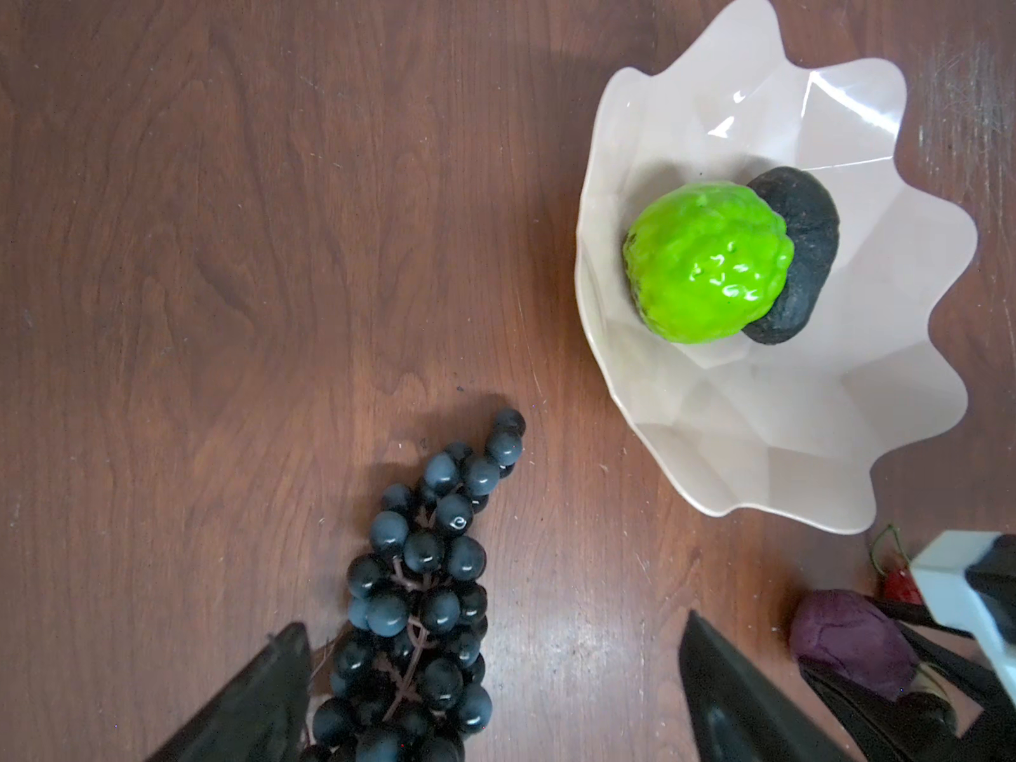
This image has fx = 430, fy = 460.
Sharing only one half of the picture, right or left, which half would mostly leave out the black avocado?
left

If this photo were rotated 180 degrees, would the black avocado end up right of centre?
no

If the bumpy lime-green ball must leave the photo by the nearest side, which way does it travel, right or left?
right

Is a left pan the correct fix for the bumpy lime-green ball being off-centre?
no

